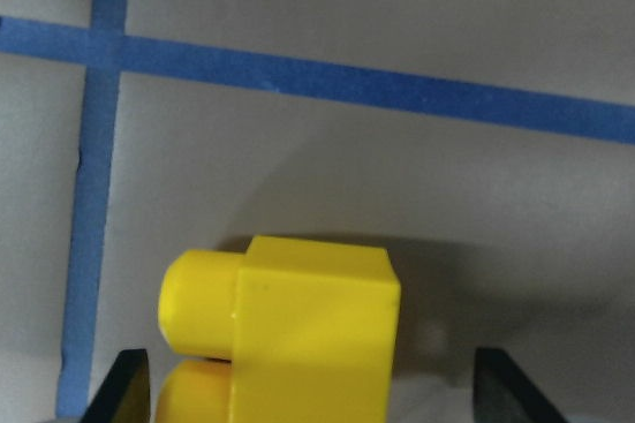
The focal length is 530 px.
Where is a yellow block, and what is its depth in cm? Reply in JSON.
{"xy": [305, 350], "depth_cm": 12.3}
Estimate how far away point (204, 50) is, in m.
0.149
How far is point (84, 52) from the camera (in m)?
0.151
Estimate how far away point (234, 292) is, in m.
0.129
